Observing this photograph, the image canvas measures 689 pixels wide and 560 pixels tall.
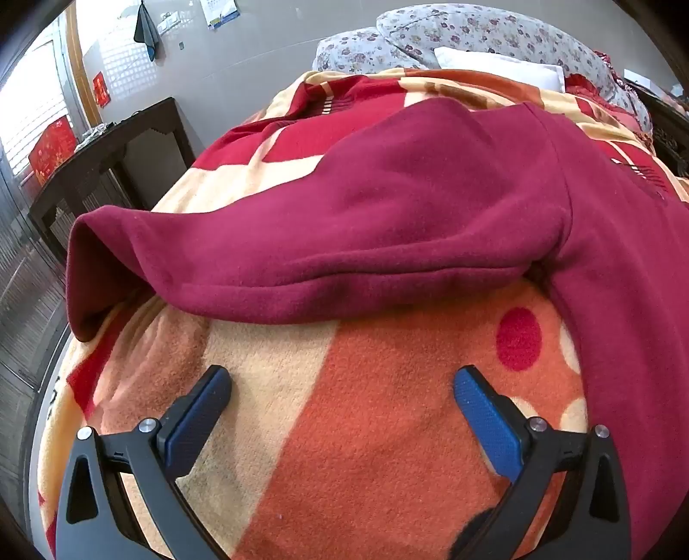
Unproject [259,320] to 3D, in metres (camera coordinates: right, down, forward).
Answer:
(-0.035, 0.012, 0.106)

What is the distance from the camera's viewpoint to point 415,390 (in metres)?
0.095

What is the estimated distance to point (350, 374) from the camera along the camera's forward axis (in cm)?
10.0

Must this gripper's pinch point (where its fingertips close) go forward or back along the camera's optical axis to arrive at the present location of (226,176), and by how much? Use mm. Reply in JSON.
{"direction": "forward", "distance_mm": 94}

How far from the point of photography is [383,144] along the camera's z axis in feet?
0.436

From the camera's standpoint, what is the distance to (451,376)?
0.318ft

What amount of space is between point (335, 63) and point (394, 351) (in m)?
0.868

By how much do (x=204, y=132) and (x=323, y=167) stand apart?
4.927 ft

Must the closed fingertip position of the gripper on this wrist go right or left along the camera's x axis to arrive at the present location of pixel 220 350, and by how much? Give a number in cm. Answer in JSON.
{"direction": "left", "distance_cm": 5.4}

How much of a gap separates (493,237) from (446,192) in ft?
0.115

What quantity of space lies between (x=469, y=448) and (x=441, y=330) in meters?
0.052

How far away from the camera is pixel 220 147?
26.9cm

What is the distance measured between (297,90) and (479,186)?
0.339 meters

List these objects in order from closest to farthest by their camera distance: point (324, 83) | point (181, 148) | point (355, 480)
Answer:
point (355, 480) → point (324, 83) → point (181, 148)

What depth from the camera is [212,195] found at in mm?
213

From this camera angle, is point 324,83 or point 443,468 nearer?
point 443,468

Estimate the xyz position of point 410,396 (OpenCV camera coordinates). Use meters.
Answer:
(0.025, 0.040, 0.093)

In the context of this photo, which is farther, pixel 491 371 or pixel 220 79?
pixel 220 79

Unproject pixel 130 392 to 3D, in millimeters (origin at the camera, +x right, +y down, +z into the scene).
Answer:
(-106, 51, 93)

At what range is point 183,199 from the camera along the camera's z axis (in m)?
0.228

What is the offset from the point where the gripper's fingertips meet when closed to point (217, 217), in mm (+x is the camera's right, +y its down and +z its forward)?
(-89, -86, 37)

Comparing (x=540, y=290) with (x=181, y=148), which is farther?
(x=181, y=148)

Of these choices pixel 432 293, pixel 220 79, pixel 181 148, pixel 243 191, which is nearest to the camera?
pixel 432 293

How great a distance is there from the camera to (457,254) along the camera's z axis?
0.097 meters

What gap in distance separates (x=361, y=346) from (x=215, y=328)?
6.6 centimetres

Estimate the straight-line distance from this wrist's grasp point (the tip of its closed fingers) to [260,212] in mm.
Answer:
102

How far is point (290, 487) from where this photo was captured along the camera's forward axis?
7.5cm
